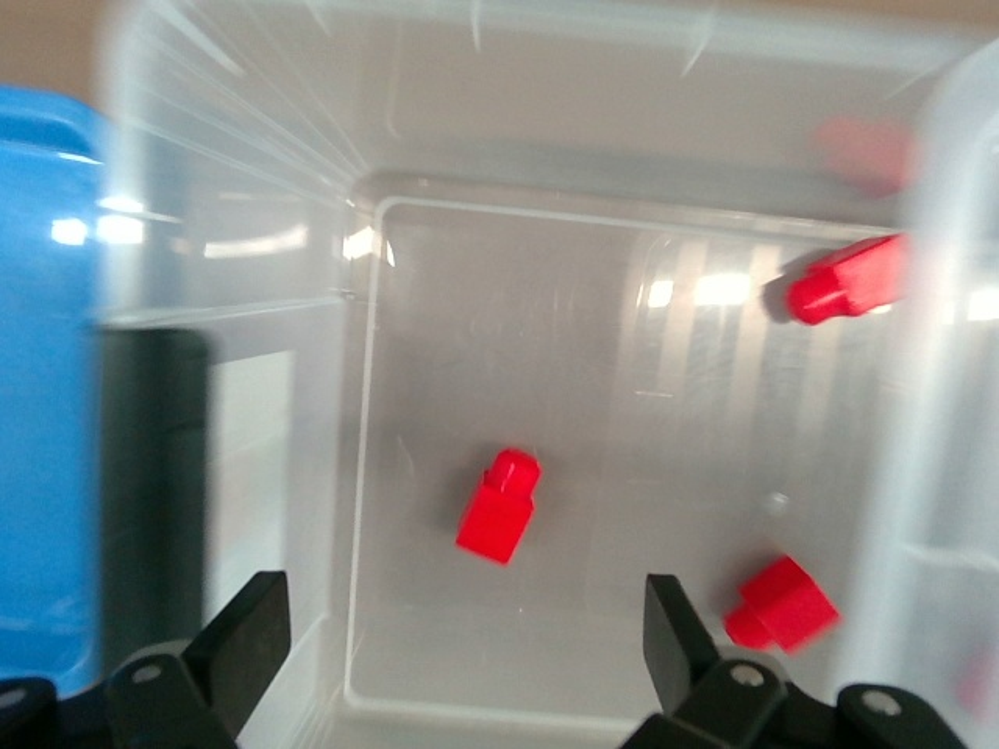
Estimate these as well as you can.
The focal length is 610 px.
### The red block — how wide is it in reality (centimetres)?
3 cm

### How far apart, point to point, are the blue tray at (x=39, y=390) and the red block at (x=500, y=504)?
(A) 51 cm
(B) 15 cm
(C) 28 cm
(C) 28 cm

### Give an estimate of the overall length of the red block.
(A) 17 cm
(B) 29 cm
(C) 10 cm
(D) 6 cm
(D) 6 cm

